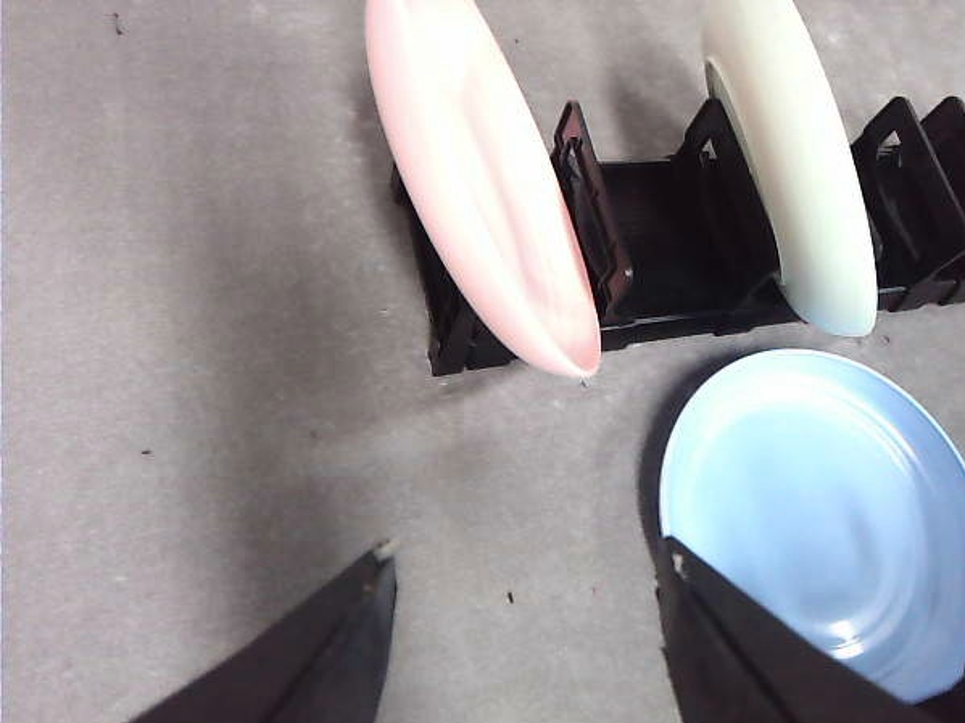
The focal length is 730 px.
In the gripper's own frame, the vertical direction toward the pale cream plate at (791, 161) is up.
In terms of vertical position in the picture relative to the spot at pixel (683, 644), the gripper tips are further up.
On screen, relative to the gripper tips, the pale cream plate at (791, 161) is higher.
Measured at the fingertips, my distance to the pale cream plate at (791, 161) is 24 centimeters.
